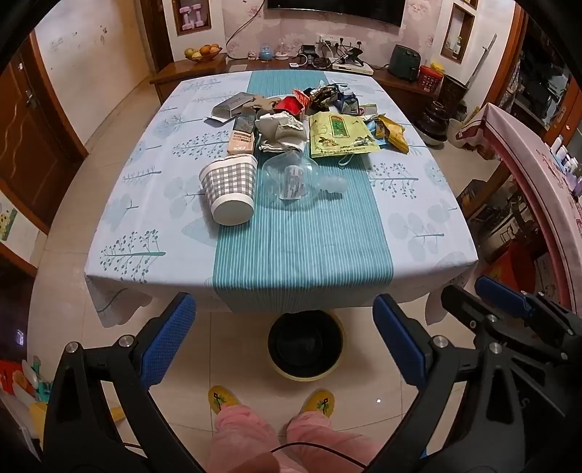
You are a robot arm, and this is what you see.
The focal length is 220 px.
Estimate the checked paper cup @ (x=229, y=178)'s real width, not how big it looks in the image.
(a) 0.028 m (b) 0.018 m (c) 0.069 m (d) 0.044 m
c

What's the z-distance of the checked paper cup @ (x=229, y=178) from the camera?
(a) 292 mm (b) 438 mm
a

